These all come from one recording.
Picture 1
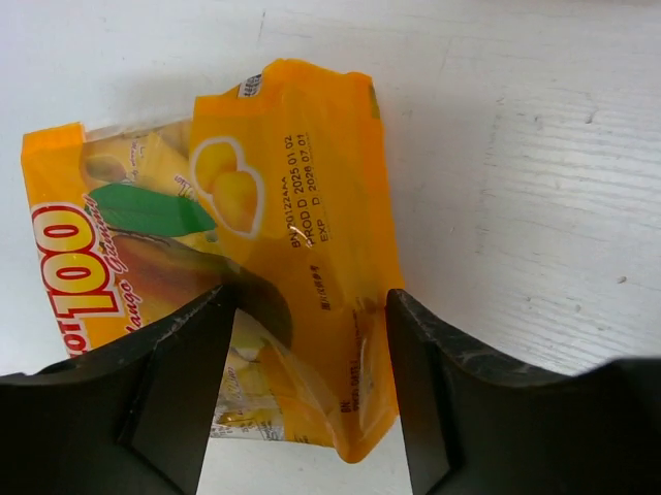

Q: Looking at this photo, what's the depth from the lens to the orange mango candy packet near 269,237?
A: around 12.9 cm
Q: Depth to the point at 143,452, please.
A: around 8.2 cm
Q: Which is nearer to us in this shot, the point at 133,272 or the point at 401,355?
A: the point at 401,355
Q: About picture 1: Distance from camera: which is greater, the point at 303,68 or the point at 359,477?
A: the point at 359,477
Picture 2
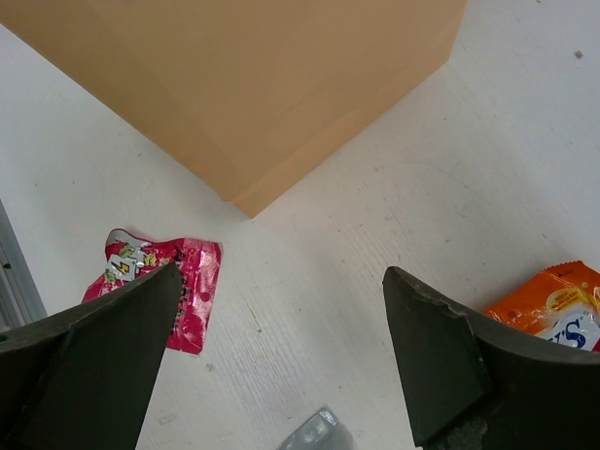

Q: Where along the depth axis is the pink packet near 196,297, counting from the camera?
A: around 30.0 cm
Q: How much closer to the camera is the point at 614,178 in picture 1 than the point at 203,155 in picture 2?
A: 4.0 cm
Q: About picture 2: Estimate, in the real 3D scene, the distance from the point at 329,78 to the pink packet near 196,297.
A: around 19.3 cm
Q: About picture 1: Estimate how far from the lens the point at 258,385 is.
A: around 15.4 cm
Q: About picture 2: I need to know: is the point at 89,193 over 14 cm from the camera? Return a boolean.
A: true
